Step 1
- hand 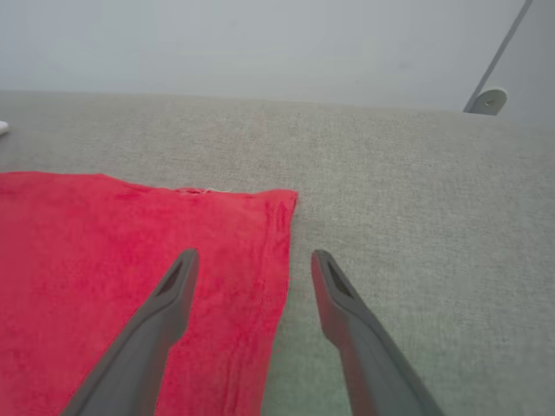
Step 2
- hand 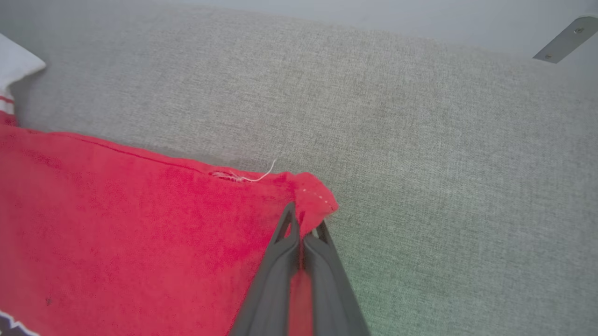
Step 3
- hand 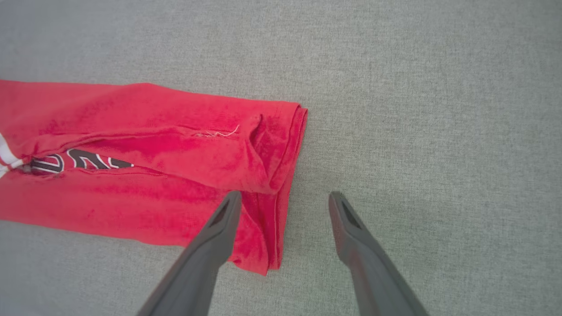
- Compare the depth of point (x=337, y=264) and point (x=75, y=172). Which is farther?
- It's point (x=75, y=172).
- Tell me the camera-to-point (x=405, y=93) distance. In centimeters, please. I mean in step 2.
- It's roughly 16.2 centimetres from the lens.
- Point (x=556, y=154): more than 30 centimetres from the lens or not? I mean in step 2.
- No
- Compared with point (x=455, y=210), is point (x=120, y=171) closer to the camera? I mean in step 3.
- No
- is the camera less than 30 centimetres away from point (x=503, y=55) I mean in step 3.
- Yes
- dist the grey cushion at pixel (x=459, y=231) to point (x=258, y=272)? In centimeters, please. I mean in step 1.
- Approximately 12.8 centimetres.
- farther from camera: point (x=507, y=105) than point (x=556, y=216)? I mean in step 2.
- Yes
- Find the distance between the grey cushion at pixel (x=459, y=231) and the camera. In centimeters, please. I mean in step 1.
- 18.7 centimetres or so.
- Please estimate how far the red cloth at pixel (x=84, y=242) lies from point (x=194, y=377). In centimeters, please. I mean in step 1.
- Somewhere around 10.8 centimetres.
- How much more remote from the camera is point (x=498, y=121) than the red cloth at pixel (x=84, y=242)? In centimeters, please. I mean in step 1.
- That's about 9.2 centimetres.
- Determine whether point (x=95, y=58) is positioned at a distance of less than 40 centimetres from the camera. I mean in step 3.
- Yes
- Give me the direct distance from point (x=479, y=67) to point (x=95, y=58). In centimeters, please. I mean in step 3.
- Estimated: 38.1 centimetres.
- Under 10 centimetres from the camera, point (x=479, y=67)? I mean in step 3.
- No
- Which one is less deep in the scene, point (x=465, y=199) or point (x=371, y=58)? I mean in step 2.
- Point (x=465, y=199), it seems.
